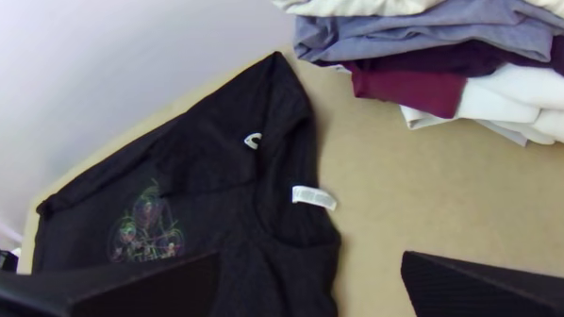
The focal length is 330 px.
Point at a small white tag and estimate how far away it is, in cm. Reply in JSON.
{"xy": [305, 194], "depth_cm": 33.4}
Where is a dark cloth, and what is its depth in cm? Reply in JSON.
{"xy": [427, 91], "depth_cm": 28.9}
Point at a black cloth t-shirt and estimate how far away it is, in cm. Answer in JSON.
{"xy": [185, 196], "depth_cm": 40.7}
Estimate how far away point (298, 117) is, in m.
0.378
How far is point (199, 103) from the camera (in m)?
0.474
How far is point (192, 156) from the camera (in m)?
0.431
